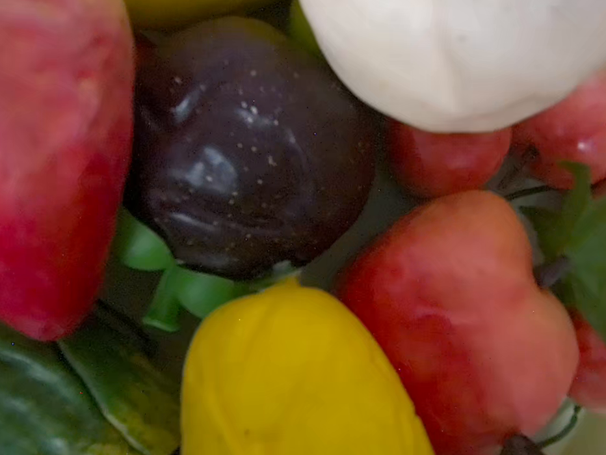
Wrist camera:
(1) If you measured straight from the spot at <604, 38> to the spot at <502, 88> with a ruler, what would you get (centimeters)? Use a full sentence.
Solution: The real-world distance between the spot at <604, 38> and the spot at <502, 88> is approximately 1.6 cm.
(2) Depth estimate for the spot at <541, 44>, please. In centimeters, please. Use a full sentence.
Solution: In camera coordinates, the spot at <541, 44> has a depth of 6.0 cm.
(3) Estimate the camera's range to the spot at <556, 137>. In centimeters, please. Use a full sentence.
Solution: The spot at <556, 137> appears at a camera distance of 10.4 cm.
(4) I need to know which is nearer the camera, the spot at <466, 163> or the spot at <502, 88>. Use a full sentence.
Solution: Out of the spot at <466, 163> and the spot at <502, 88>, closest to the camera is the spot at <502, 88>.
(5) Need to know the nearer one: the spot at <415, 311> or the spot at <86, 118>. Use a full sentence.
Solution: In this photo, of the spot at <415, 311> and the spot at <86, 118>, the one closer to the camera is the spot at <86, 118>.
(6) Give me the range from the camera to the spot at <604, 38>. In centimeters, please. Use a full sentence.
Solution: Measured from the camera, the spot at <604, 38> is 6.1 cm away.
